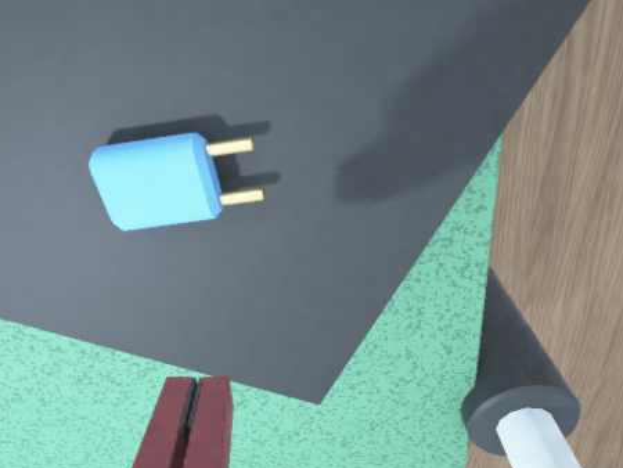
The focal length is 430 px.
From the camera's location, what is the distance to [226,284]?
0.615 feet

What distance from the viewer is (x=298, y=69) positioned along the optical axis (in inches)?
5.65

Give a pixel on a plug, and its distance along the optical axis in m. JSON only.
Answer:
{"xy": [165, 180], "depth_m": 0.147}

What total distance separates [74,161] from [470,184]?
0.694 feet

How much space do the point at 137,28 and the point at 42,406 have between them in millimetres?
353

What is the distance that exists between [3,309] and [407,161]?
0.187 m

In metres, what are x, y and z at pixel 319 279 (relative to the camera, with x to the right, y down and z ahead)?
(0.003, 0.020, 0.187)

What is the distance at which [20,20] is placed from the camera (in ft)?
0.438

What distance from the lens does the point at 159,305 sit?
19.3 centimetres

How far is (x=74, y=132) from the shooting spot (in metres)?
0.152

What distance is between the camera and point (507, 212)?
109.0 cm

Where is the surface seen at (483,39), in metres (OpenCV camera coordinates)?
(0.055, -0.062, 0.141)

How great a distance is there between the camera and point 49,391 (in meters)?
0.350

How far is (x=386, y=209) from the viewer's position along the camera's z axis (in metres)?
0.171

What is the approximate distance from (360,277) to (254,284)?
0.046 metres

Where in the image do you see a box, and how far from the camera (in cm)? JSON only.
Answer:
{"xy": [220, 64], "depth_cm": 14.2}

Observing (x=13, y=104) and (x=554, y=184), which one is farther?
(x=554, y=184)
